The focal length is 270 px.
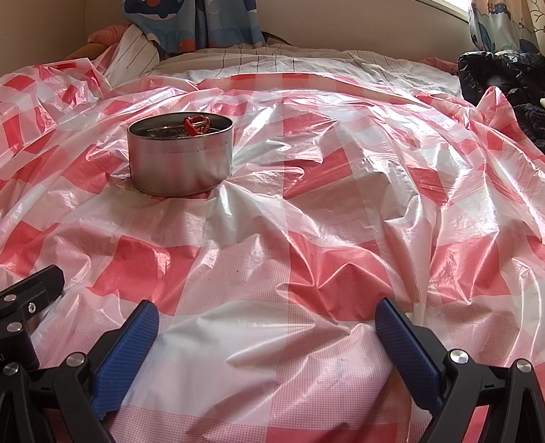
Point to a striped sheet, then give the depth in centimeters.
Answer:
[266,57], 73.9 centimeters

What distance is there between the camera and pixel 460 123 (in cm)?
41.3

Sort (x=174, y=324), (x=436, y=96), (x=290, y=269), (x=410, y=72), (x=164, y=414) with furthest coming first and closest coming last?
(x=410, y=72) → (x=436, y=96) → (x=290, y=269) → (x=174, y=324) → (x=164, y=414)

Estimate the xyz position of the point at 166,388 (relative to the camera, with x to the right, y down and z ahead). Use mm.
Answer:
(-40, 63, 80)

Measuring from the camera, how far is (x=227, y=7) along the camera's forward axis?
2.513 ft

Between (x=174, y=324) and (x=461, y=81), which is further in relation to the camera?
(x=461, y=81)

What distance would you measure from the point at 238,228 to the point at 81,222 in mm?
119

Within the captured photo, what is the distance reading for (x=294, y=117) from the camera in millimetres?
321

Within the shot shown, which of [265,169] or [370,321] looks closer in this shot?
[370,321]

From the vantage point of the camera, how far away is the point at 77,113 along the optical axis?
1.419 feet

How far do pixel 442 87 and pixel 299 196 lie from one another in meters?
0.834

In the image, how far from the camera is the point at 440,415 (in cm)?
4.1

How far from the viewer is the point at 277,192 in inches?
8.15

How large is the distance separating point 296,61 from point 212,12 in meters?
0.413

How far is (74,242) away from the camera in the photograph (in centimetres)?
14.6

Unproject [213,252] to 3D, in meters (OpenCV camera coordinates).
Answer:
(-0.036, 0.019, 0.159)

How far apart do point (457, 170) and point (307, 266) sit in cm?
21.2

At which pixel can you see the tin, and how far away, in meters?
(180, 157), 0.193 meters

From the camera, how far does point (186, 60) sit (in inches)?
29.34
